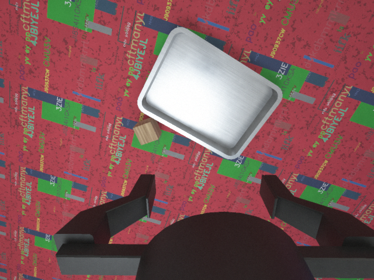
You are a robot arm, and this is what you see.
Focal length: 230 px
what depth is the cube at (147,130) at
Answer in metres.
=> 0.416 metres.
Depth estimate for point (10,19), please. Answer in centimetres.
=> 39.3 centimetres.
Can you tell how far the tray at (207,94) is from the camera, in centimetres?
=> 41.6 centimetres.
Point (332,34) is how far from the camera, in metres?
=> 0.367 metres.
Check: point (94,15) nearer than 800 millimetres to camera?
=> Yep.
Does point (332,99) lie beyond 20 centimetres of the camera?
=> Yep.
